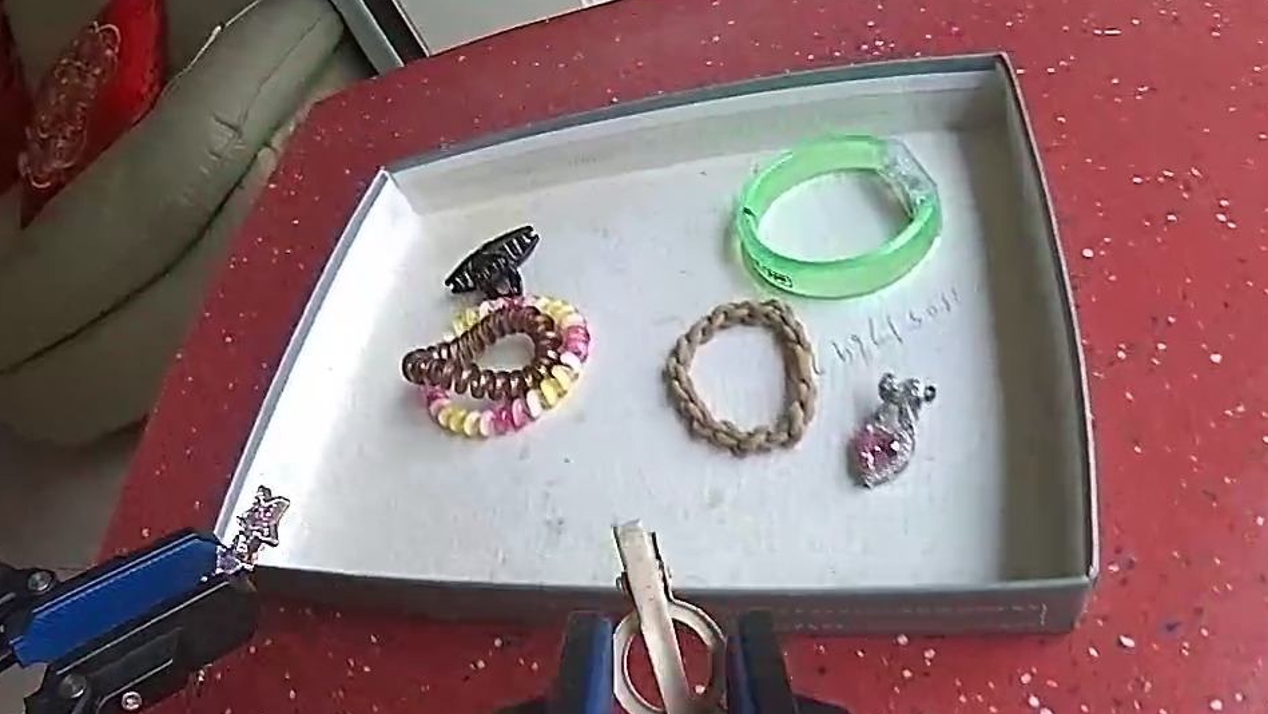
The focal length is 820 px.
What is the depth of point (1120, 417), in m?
0.221
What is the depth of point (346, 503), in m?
0.309
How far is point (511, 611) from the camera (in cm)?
24.2
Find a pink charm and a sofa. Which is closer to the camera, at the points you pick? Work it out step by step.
Pink charm: pixel (890, 432), depth ≈ 23.1 cm
Sofa: pixel (126, 165), depth ≈ 89.2 cm
Comparison: 23.1 < 89.2
Closer: pink charm
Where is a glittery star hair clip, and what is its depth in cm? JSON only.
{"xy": [259, 526], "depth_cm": 28.6}
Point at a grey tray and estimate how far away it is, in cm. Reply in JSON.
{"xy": [1068, 379], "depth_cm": 20.7}
